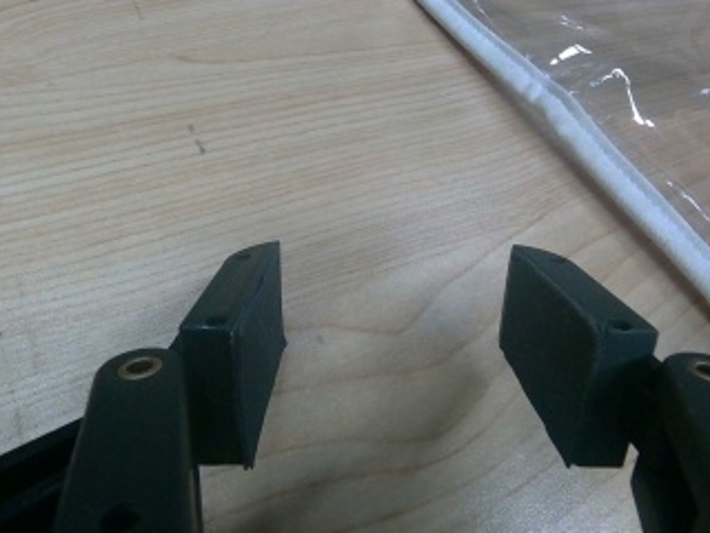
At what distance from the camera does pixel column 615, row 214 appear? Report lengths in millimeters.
144mm.
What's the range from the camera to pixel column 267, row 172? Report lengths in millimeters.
135mm.
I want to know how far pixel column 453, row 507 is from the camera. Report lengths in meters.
0.098m.
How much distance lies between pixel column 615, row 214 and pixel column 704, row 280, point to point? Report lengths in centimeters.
3.0cm.
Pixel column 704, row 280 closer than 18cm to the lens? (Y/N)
Y.
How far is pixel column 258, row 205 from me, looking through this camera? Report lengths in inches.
5.1in.
